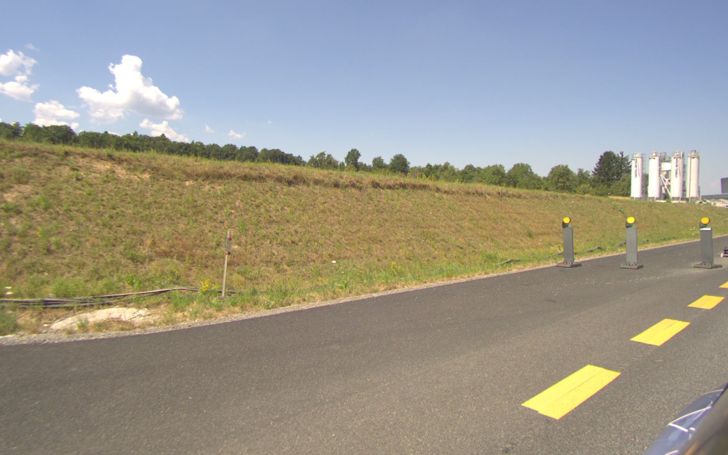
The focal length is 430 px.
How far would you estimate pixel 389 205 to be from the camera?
55.6 feet

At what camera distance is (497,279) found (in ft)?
33.2

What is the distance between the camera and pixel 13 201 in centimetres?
893

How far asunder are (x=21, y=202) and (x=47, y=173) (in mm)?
1382

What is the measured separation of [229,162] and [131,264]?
6.24 metres

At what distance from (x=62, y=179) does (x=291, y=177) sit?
6987mm

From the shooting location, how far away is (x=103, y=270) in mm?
8349

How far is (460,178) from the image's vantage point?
1059 inches

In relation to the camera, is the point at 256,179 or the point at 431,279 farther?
the point at 256,179

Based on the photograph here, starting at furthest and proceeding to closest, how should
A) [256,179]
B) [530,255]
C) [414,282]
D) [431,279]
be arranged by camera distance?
1. [530,255]
2. [256,179]
3. [431,279]
4. [414,282]

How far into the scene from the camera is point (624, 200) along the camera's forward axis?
131 feet

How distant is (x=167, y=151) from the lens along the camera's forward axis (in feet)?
48.3

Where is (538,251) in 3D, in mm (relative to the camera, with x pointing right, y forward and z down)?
(7481, 18823, 957)

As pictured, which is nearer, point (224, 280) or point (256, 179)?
point (224, 280)

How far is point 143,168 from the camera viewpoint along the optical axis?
39.7 ft

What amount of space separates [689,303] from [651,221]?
34.6 m

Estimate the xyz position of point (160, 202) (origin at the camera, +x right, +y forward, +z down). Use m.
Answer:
(-5.46, 11.12, -0.65)

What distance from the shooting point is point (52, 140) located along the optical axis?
43.8 feet

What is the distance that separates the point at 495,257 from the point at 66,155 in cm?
1387

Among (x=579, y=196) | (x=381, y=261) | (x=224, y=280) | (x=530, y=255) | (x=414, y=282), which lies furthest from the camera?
(x=579, y=196)

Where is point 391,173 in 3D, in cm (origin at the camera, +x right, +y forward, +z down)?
(127, 2021, -245)

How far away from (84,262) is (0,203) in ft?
8.26

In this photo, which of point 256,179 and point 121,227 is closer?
point 121,227
